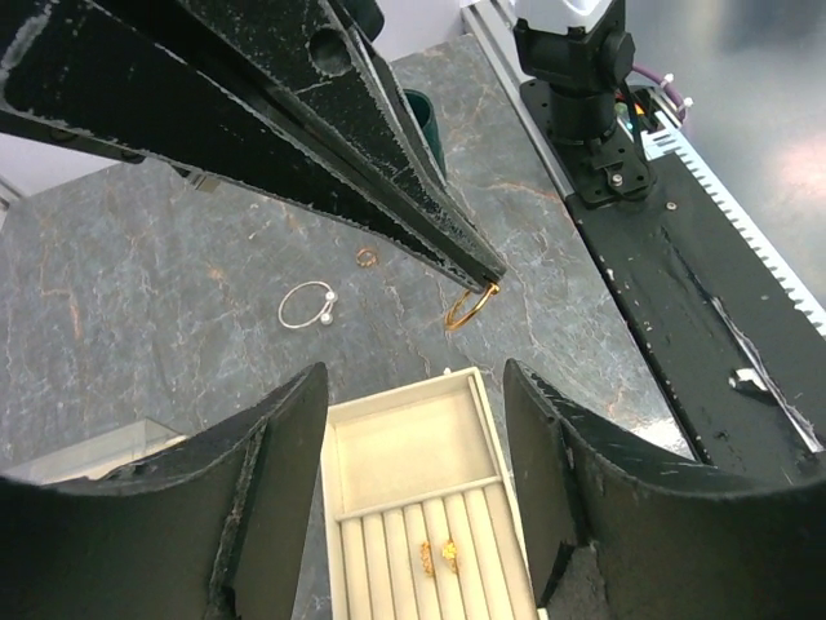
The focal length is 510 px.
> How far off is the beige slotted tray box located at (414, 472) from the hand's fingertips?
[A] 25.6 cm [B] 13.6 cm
A
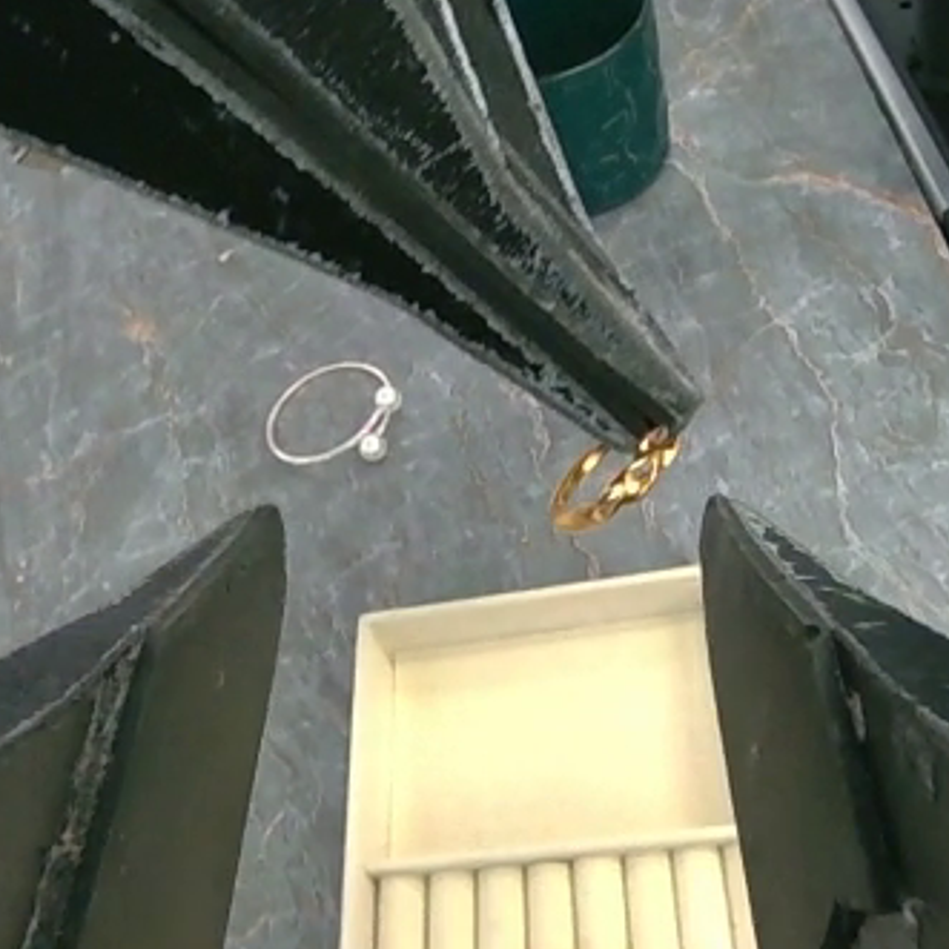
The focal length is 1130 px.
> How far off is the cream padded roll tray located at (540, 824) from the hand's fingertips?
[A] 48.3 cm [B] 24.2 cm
B
